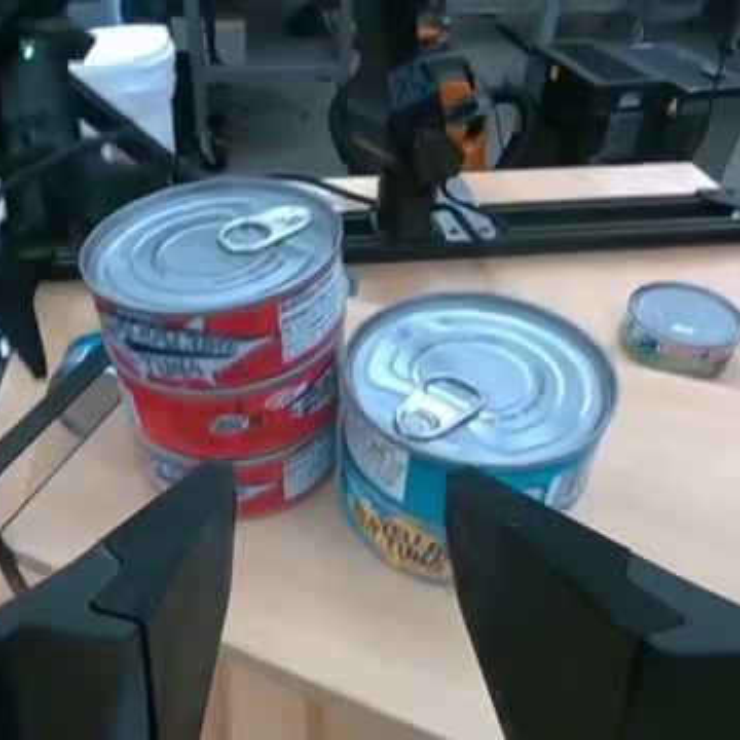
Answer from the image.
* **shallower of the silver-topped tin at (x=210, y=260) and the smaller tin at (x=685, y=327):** The silver-topped tin
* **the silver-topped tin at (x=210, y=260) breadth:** 3 inches
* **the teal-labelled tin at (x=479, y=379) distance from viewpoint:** 8 inches
